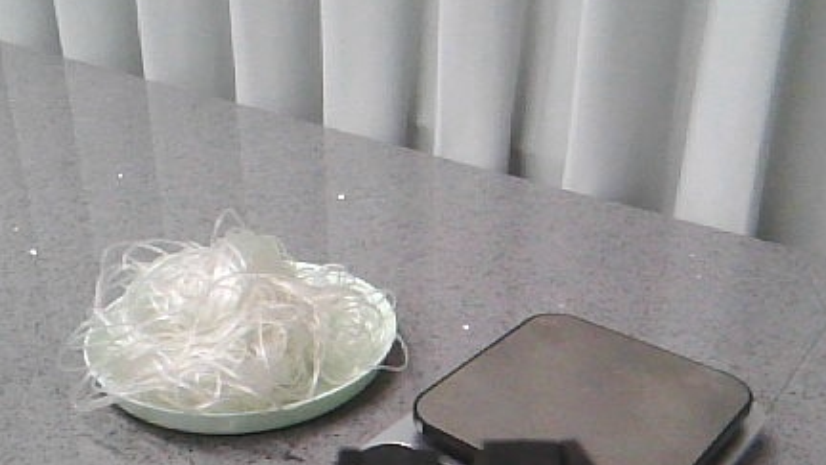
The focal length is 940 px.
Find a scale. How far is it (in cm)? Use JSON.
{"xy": [587, 406], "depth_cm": 48.4}
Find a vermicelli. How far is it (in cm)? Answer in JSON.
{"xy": [224, 324], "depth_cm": 50.8}
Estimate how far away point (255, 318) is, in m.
0.508
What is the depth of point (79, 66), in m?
1.187
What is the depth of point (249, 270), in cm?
52.9
